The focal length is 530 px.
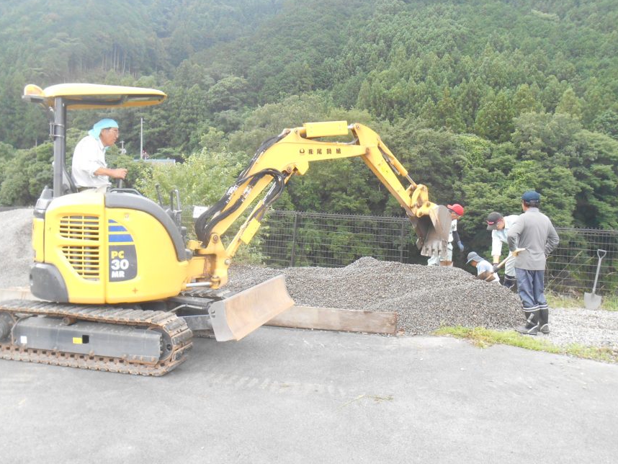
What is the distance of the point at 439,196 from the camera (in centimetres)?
2860

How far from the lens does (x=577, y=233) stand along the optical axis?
10864mm

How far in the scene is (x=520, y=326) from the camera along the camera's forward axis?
21.4 feet

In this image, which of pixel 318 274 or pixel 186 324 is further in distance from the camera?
pixel 318 274

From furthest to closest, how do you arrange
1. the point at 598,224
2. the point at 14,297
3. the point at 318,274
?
1. the point at 598,224
2. the point at 318,274
3. the point at 14,297

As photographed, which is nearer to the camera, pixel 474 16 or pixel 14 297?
pixel 14 297

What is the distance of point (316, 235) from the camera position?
569 inches

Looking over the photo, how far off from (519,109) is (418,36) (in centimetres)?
3492

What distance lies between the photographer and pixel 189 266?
17.3 ft

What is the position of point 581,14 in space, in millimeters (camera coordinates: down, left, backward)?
(-28527, -35696, -68739)

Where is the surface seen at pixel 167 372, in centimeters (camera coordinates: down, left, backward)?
(124, 125, -471)

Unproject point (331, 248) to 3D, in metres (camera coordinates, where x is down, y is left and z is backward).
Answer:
(0.49, -0.66, -15.44)

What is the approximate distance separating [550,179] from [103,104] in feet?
86.9

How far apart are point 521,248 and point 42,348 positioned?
5290 mm

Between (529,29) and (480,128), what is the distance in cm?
3964

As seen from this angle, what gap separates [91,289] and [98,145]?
52.2 inches

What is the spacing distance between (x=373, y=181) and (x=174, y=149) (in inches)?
1593

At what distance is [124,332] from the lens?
15.2 ft

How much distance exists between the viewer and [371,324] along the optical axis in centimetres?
613

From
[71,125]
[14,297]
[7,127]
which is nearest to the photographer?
[71,125]

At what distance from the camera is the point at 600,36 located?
195ft

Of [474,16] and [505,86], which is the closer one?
[505,86]

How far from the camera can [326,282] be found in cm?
816
